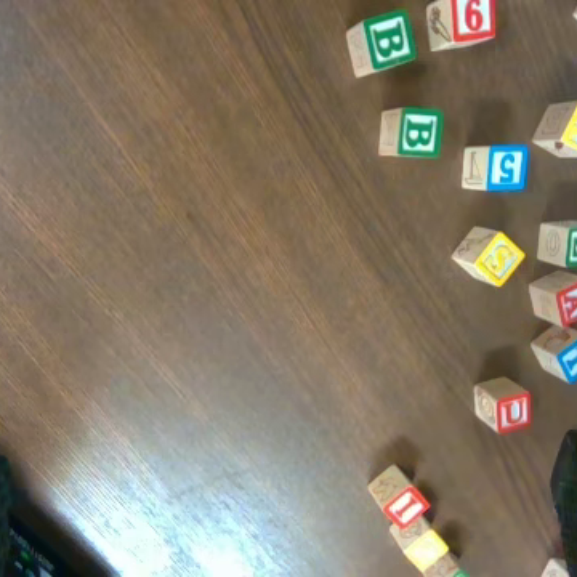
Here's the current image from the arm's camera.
Determine whether the block at (x=576, y=122) is positioned to the right of the gripper in the frame.

Yes.

what's the side-to-side gap from the fingers to the cube at (x=486, y=255)

0.158 meters right.

Along the gripper's pointing direction, how far is the fingertip plane from the block at (x=576, y=122)?

0.305 meters.

Along the gripper's pointing direction, how far is the fingertip plane from the cube at (x=486, y=255)?

0.274 meters.

